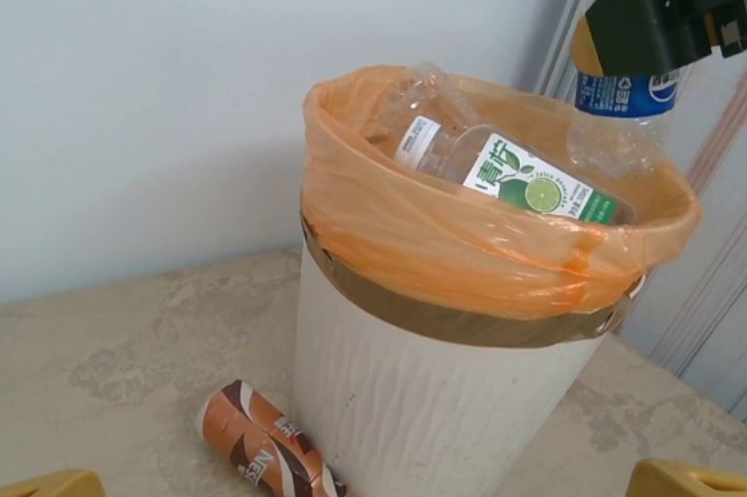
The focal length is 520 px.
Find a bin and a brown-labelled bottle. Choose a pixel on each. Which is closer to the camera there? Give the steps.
Bin: pixel (442, 394), depth: about 33.7 cm
Brown-labelled bottle: pixel (275, 454), depth: about 41.2 cm
Compare the depths: 33.7 < 41.2
Closer to the camera: bin
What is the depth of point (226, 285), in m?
0.667
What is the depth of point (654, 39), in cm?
26.6
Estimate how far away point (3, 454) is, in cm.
42.2
